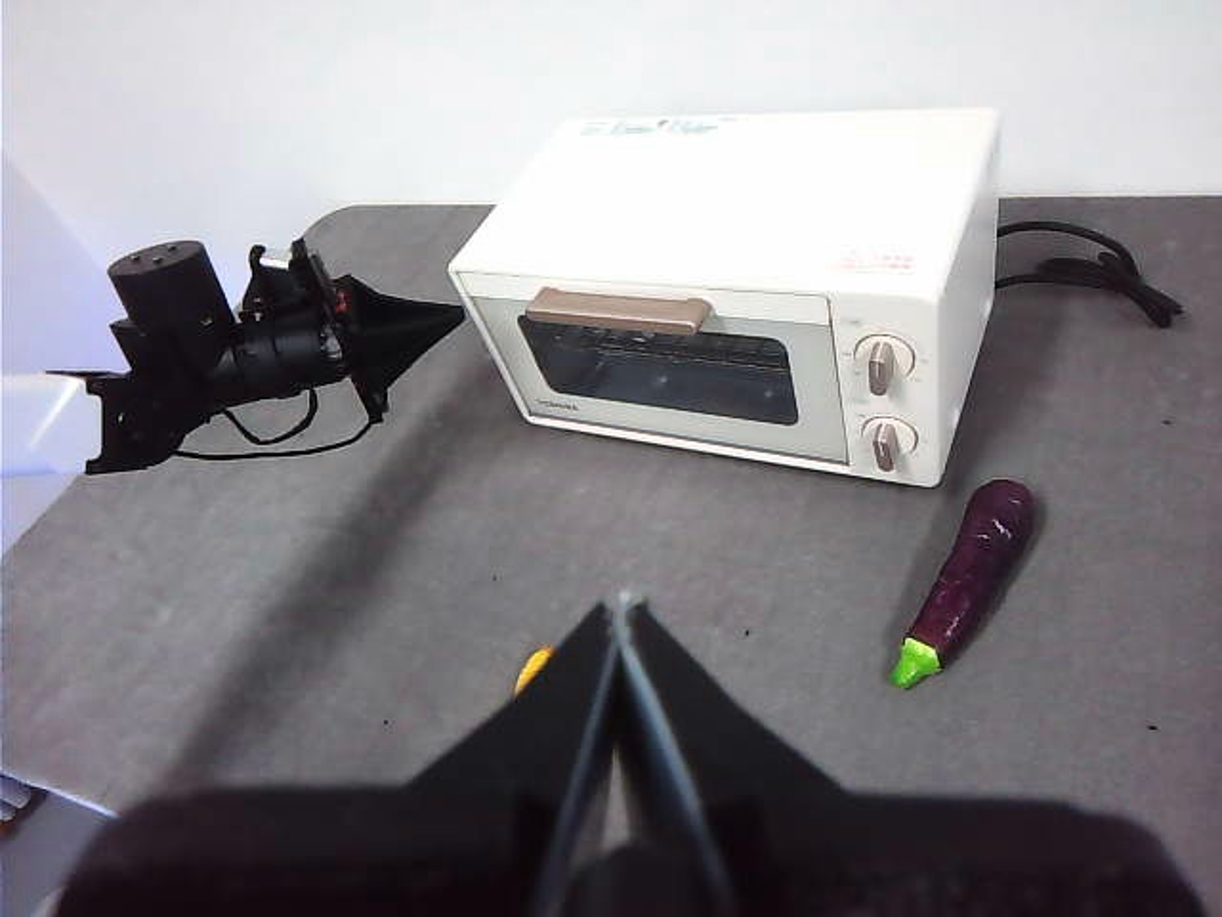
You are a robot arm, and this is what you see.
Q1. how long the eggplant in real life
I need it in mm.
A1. Around 151 mm long.

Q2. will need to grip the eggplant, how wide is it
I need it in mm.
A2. 39 mm

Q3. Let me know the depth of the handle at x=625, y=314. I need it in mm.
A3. Depth: 583 mm.

